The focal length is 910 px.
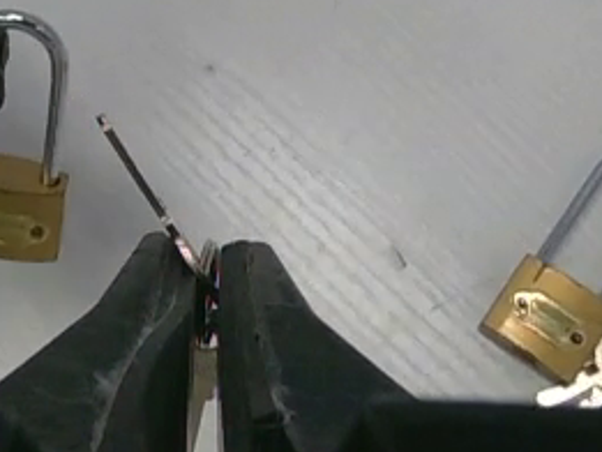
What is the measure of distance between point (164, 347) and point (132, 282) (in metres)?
0.023

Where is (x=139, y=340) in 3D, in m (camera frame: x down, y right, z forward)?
(0.012, -0.017, 0.096)

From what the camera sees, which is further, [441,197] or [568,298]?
[441,197]

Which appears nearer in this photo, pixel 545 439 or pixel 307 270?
pixel 545 439

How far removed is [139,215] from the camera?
0.297 m

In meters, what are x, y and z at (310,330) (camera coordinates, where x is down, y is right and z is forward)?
(0.011, 0.001, 0.101)

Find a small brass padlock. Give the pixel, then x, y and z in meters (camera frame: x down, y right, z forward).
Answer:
(3, 204), at (-0.005, -0.074, 0.221)

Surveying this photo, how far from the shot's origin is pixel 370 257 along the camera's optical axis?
0.944 feet

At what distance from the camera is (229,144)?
0.984 feet

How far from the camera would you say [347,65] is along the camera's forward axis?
0.990ft

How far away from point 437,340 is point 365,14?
0.110m

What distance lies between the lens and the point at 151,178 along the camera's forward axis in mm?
300

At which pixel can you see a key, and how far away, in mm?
[134,174], 297 mm

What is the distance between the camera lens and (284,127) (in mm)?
299

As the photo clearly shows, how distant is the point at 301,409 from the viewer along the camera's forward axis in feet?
0.260

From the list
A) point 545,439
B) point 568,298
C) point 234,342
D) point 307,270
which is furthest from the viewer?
point 307,270

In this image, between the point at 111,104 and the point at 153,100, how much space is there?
15mm

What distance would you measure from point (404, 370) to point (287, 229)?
5.6cm

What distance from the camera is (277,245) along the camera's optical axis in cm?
29.1
